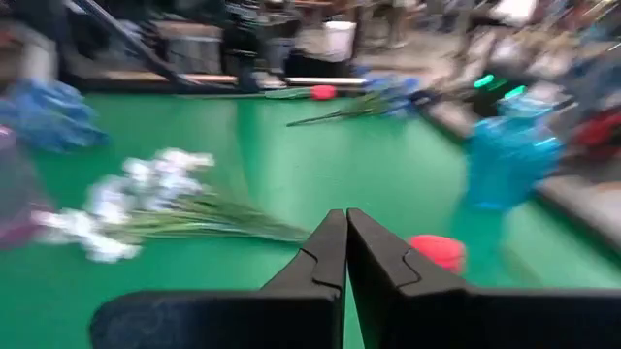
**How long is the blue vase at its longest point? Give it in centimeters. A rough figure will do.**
Approximately 13 cm

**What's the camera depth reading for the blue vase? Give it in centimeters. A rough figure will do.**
Approximately 34 cm

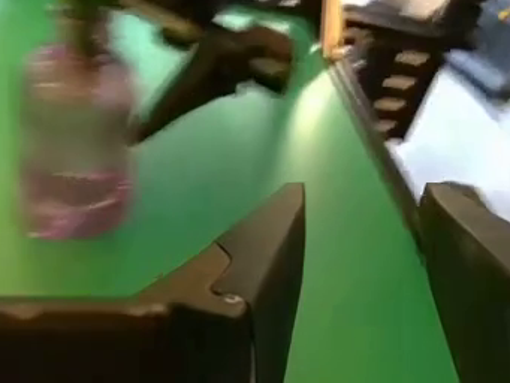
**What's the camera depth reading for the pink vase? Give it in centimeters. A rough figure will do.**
Approximately 22 cm

